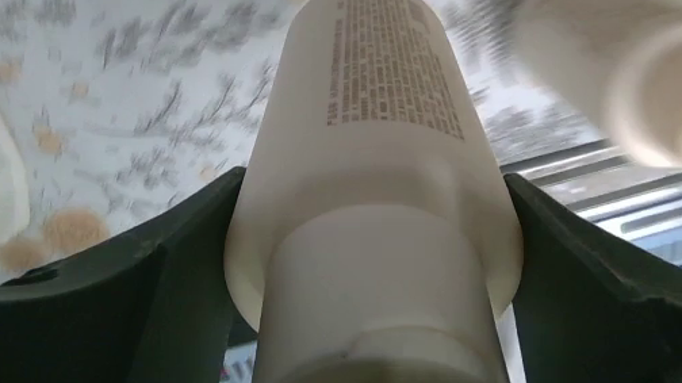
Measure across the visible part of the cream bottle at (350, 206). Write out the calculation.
True size ~ 6.2 cm
Edges: (236, 206), (512, 206)
Size in pixels = 512 - 236 = 276 px
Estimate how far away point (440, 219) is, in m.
0.10
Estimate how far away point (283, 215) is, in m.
0.11
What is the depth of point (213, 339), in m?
0.12
